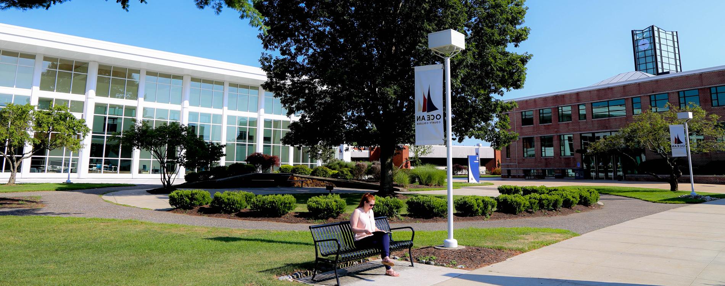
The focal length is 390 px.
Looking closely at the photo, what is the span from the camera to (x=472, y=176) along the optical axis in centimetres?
3634

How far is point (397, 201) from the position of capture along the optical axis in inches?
467

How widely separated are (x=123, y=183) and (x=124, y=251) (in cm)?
2650

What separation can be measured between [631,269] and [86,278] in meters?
7.48

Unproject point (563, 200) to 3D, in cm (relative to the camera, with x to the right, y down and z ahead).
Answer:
(732, 209, 1425)

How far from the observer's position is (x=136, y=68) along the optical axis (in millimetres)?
34531

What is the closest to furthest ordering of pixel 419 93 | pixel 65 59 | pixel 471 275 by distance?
pixel 471 275 → pixel 419 93 → pixel 65 59

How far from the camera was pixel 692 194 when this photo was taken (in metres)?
19.0

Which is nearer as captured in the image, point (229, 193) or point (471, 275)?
point (471, 275)

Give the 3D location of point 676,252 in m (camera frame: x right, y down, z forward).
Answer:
(5.50, 1.92, 6.85)

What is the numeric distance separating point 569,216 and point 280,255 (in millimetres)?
10064

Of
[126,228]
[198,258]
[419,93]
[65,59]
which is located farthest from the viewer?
[65,59]

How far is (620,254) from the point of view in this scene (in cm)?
675

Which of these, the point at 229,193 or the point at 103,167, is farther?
the point at 103,167

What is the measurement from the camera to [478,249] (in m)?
7.08

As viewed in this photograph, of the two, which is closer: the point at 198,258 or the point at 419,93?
the point at 198,258

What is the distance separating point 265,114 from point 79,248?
34.3 metres

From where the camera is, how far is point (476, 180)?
36.2 metres

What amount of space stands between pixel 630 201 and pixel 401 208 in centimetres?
1188

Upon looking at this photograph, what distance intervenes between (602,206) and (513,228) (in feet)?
28.0

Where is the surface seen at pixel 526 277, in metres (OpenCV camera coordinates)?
(2.19, 1.81, 5.23)

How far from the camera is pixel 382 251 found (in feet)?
18.5

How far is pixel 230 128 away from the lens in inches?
1511
